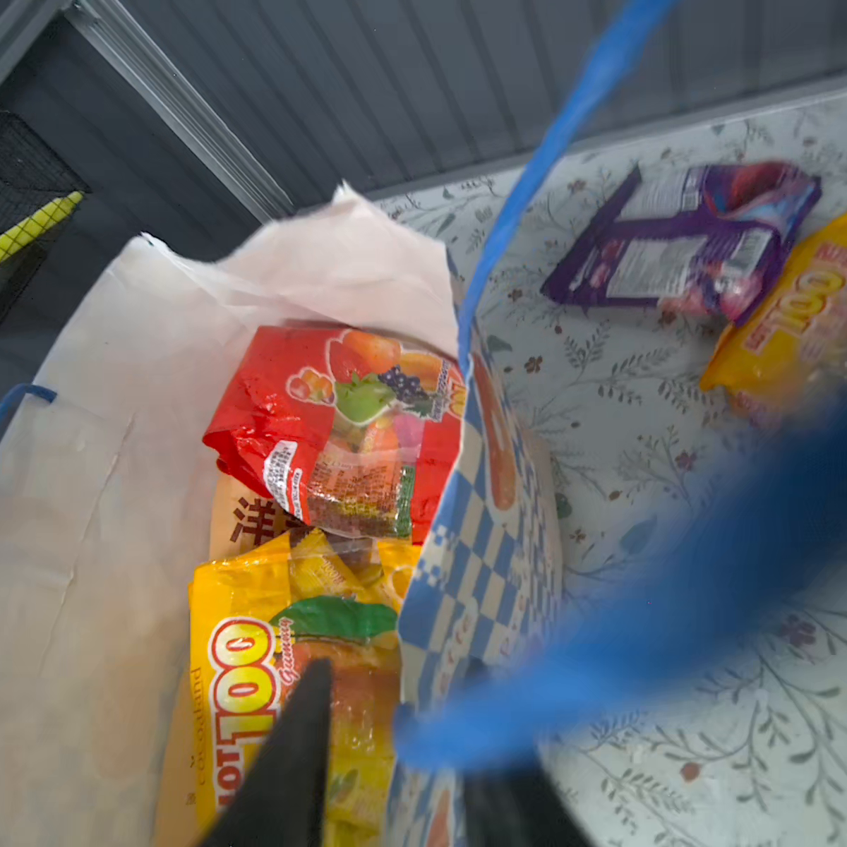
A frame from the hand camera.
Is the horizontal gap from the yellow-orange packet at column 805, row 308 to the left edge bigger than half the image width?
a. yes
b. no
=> a. yes
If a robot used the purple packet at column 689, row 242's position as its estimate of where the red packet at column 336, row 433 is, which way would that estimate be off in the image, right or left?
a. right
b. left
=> a. right
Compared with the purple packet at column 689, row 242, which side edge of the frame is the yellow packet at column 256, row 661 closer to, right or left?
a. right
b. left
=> b. left
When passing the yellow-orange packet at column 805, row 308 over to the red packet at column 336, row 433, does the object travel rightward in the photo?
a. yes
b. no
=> b. no
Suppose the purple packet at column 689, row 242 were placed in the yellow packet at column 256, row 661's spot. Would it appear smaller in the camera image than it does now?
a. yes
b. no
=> b. no
